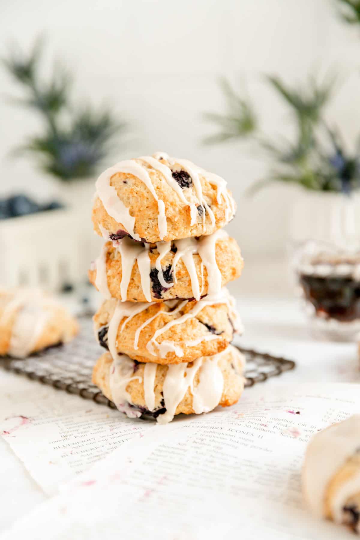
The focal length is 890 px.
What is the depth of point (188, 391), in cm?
45.7
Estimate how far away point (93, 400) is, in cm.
49.3
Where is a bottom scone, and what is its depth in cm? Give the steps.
Position in the image: (171, 384)
Edge pixels: (94, 384), (243, 382)
Size in pixels = √((243 - 94)² + (384 - 382)²) = 149 px
Physical size ≈ 7.7 cm
Distance = focal length · physical size / size in pixels = 890 · 7.7 / 149 = 46.0 cm
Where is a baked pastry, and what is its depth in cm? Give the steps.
Position in the image: (165, 268)
Edge pixels: (89, 276), (241, 259)
Size in pixels = √((241 - 89)² + (276 - 259)²) = 153 px
Physical size ≈ 7.7 cm
Distance = focal length · physical size / size in pixels = 890 · 7.7 / 153 = 44.8 cm
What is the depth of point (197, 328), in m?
0.454
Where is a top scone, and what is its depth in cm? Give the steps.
Position in the image: (160, 199)
Edge pixels: (94, 201), (232, 199)
Size in pixels = √((232 - 94)² + (201 - 199)²) = 138 px
Physical size ≈ 6.8 cm
Distance = focal length · physical size / size in pixels = 890 · 6.8 / 138 = 43.9 cm
